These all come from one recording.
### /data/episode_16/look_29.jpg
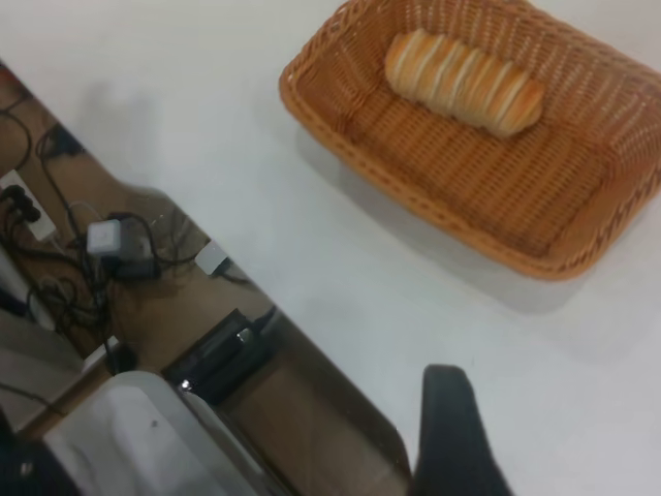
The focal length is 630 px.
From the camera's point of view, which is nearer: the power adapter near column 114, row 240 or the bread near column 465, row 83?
The bread

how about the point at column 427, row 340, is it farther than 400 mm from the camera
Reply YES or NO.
YES

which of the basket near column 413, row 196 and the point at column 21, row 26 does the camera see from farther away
The point at column 21, row 26

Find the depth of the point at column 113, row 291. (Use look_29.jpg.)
1545 mm

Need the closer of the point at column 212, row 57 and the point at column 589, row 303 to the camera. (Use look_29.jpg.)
The point at column 589, row 303

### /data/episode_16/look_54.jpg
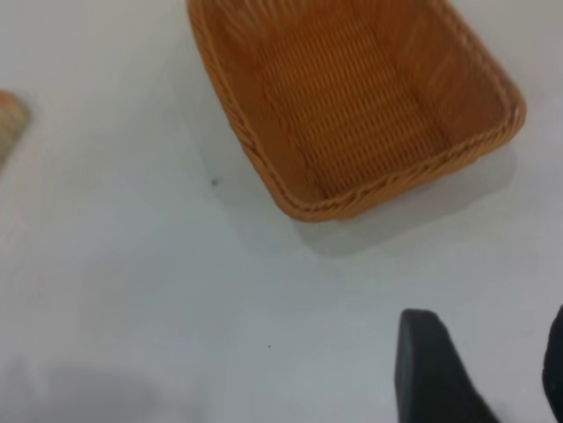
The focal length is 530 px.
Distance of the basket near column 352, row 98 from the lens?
509 mm

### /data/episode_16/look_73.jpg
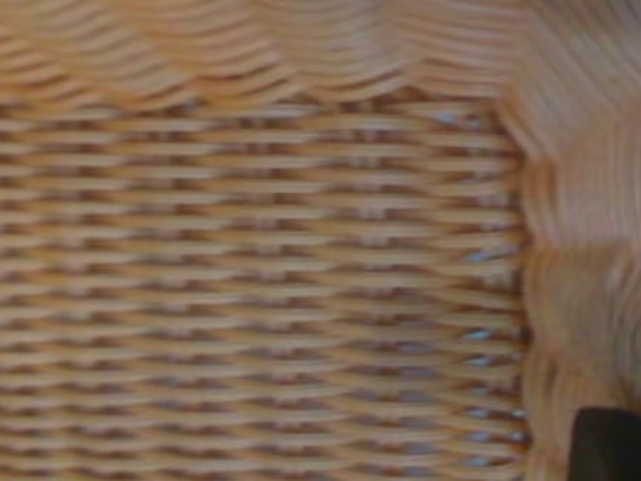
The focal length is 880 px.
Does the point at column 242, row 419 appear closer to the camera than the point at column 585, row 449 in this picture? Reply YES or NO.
NO

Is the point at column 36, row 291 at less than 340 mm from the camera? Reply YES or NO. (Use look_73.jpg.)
YES

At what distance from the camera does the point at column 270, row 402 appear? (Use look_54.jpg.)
429 mm

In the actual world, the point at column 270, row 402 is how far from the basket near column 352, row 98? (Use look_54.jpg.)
283 mm

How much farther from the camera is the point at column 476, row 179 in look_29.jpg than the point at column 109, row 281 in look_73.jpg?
352 mm

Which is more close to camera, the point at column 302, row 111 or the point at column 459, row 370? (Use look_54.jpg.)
The point at column 459, row 370

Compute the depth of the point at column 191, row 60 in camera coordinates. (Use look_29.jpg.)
654 mm

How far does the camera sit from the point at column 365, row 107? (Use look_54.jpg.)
503 mm

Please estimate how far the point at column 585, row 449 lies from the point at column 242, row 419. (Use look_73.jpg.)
102 mm

